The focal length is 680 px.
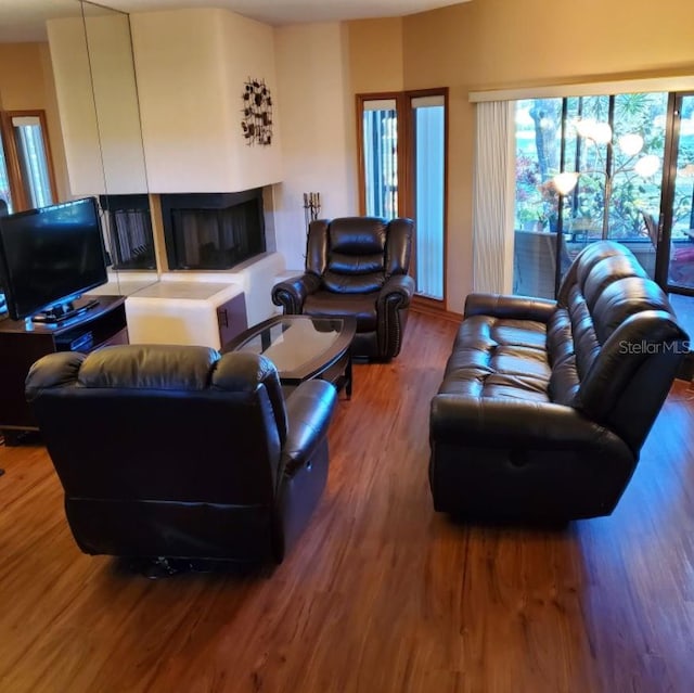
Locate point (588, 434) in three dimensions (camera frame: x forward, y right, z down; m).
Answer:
(2.68, 0.95, 0.35)

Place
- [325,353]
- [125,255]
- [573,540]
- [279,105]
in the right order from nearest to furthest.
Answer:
[573,540] → [325,353] → [125,255] → [279,105]

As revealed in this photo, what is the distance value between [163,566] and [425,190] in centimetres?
466

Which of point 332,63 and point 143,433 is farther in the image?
point 332,63

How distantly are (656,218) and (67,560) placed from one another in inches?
166

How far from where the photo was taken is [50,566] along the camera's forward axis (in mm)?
2865

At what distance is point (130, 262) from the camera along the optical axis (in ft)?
18.4

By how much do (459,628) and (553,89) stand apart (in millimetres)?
4028

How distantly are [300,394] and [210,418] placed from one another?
29.6 inches

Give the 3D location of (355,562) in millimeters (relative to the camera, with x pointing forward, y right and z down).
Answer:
(2820, 34, 898)

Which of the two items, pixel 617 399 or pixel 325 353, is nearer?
pixel 617 399

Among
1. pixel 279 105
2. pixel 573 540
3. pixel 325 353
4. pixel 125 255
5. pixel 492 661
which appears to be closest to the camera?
pixel 492 661

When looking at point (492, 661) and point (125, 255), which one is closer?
point (492, 661)

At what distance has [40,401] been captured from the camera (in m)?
2.29

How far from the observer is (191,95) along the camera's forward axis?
546 cm

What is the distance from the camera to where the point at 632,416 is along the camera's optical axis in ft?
8.71

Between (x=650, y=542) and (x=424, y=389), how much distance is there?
6.45 ft

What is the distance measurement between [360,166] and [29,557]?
4789 mm

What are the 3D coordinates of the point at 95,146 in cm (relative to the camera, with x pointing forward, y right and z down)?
(507, -188, -149)

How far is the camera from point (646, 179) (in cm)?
471

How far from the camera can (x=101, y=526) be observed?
2.59 meters

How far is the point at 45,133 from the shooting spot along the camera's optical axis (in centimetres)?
444

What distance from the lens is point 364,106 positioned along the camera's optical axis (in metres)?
6.48
